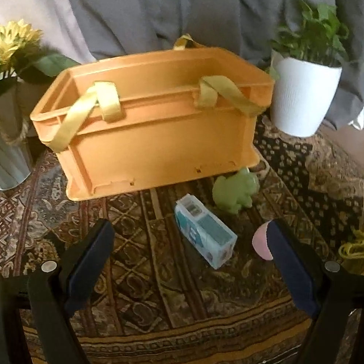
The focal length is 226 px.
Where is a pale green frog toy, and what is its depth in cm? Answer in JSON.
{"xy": [235, 191], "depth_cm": 27.2}
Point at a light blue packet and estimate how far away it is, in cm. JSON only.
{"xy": [205, 232], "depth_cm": 20.2}
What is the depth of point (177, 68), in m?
0.376
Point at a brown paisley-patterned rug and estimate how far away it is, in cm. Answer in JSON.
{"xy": [156, 296], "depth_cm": 19.9}
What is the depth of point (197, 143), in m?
0.291
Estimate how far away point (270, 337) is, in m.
0.158
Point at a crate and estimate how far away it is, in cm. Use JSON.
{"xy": [156, 135], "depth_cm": 26.6}
